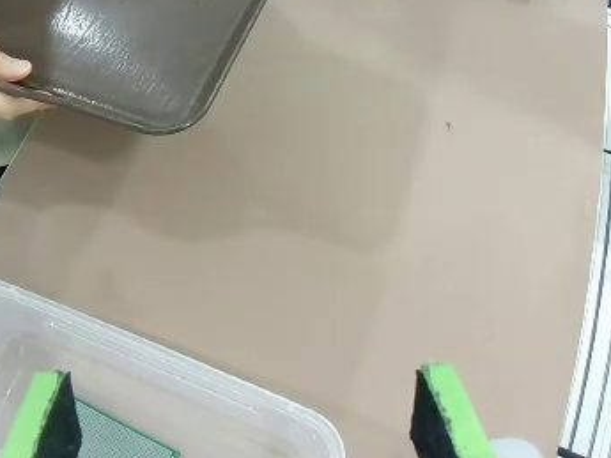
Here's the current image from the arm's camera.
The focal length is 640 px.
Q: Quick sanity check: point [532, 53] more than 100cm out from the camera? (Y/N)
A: N.
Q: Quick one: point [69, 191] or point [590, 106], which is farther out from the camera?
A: Point [590, 106].
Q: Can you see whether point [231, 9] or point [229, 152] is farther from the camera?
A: Point [229, 152].
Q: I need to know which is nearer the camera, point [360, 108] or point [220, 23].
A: Point [220, 23].
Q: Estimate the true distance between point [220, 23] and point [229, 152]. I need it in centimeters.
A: 18.5cm.
